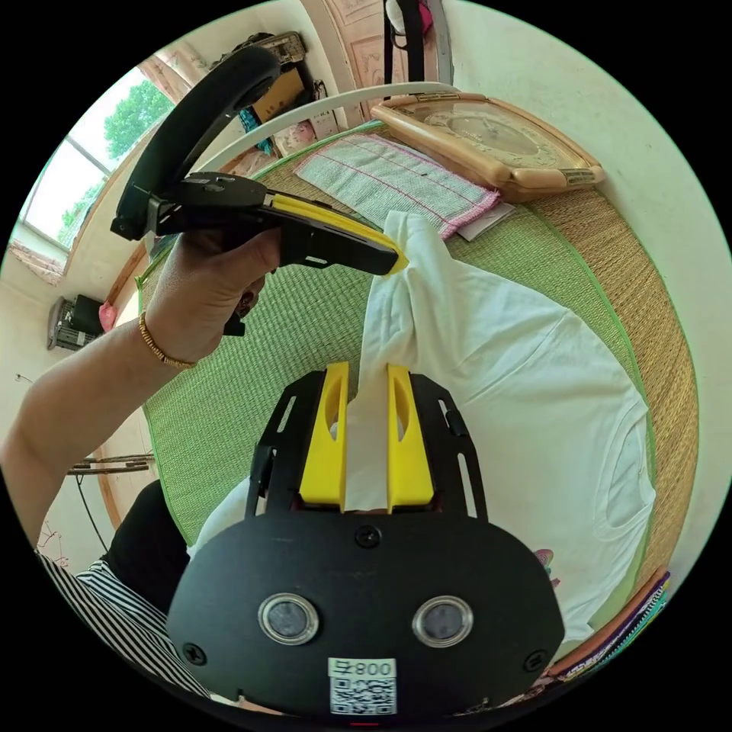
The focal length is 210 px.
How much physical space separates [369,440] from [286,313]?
6.98 inches

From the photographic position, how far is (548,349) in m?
0.181

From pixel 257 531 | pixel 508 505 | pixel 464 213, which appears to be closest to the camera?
pixel 257 531

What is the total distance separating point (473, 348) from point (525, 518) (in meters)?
0.199

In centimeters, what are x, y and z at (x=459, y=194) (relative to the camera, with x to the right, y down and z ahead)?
(12.4, -24.3, 21.8)

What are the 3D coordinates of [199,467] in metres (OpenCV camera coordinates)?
(-0.244, 0.138, 0.230)

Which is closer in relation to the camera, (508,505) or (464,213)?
(508,505)

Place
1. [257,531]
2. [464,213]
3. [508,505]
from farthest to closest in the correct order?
[464,213] → [508,505] → [257,531]

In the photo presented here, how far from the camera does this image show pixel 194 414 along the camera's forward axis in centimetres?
24.5

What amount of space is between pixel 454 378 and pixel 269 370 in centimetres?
20.6

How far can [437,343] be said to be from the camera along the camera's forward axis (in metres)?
0.205

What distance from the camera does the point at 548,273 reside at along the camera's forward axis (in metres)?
0.196

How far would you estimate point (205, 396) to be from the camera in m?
0.247

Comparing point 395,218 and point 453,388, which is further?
point 395,218

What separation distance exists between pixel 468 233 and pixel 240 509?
440 mm

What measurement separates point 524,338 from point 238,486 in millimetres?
369

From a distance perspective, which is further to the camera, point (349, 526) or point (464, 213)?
point (464, 213)

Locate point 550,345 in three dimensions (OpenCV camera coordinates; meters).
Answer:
(0.195, -0.027, 0.180)

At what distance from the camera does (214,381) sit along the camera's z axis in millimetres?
248

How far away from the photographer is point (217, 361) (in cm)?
25.3

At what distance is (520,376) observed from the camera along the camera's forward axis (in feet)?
0.606

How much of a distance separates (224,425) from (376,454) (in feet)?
0.653

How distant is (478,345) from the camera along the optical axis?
197mm
